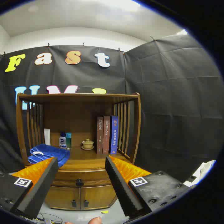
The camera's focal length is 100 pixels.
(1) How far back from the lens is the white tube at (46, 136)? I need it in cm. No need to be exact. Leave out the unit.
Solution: 56
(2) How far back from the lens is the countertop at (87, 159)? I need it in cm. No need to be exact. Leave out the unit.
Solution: 50
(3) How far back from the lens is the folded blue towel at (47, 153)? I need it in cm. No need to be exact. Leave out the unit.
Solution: 39
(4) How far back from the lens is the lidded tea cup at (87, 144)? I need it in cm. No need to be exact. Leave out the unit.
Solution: 63
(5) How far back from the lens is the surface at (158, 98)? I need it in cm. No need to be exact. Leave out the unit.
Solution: 97
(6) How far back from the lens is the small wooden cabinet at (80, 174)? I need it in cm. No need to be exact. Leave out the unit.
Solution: 36
